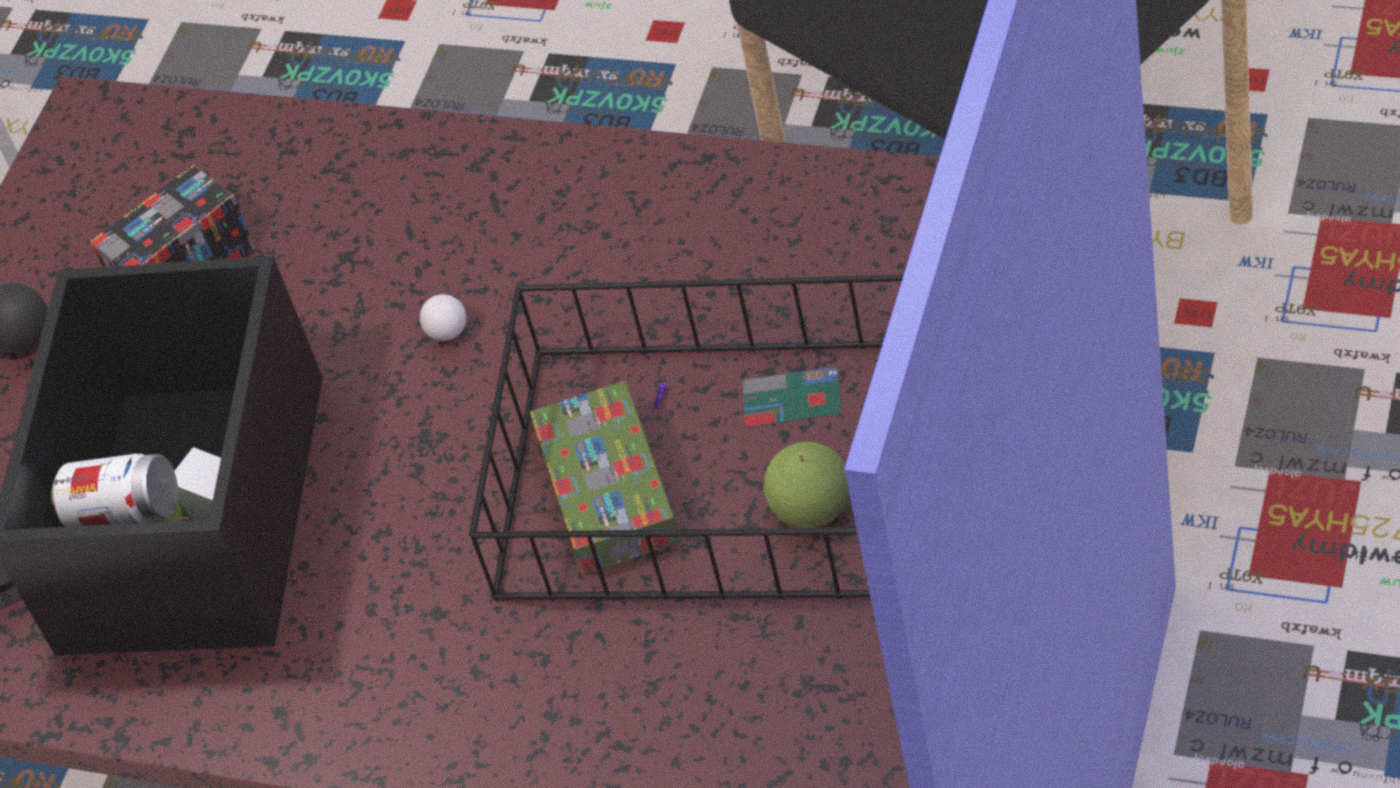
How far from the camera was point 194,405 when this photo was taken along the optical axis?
9.076ft

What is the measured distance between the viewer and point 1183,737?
316.1 cm

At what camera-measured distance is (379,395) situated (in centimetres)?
274.1

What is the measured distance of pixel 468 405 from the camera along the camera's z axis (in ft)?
8.911

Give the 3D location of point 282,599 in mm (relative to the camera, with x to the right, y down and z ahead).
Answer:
(-365, 179, 2608)

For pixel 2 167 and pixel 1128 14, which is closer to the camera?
pixel 1128 14

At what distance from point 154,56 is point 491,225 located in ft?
4.590

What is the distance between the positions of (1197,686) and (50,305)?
1299mm

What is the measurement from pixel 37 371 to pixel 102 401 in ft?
0.459

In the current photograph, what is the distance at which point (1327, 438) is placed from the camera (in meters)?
3.375

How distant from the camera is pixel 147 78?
4.078 m

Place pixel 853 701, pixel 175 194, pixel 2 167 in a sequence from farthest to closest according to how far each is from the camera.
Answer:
pixel 2 167
pixel 175 194
pixel 853 701

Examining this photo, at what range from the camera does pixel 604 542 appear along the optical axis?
2.549m

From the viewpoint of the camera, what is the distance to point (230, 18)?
4.128m

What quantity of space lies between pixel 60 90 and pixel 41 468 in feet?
2.073

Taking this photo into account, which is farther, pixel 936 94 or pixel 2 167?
pixel 2 167

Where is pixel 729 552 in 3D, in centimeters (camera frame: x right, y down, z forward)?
(2.5, 13.6, 256.3)
